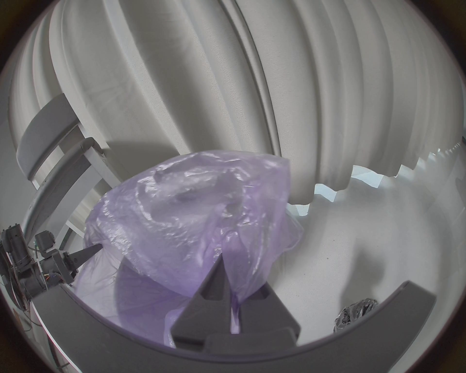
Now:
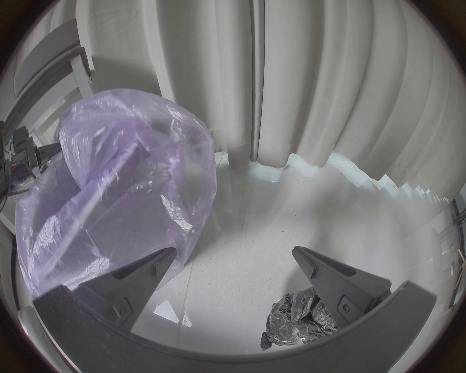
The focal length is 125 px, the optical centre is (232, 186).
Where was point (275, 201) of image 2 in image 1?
[313, 233]
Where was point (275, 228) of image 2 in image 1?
[320, 257]
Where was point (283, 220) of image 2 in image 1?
[325, 248]
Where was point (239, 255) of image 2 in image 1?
[297, 289]
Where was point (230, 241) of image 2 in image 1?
[286, 280]
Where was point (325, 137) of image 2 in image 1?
[341, 162]
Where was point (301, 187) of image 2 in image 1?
[332, 211]
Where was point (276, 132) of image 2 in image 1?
[301, 177]
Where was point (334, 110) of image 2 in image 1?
[344, 138]
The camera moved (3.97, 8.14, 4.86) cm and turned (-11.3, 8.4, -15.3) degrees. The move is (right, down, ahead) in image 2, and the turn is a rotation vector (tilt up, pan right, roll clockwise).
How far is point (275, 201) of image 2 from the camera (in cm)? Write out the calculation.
Same point in image 1: (313, 233)
Lens distortion: too large to triangulate
Depth: about 31.4 cm
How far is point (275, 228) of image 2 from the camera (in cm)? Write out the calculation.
Same point in image 1: (320, 257)
Lens distortion: too large to triangulate
Depth: about 27.1 cm
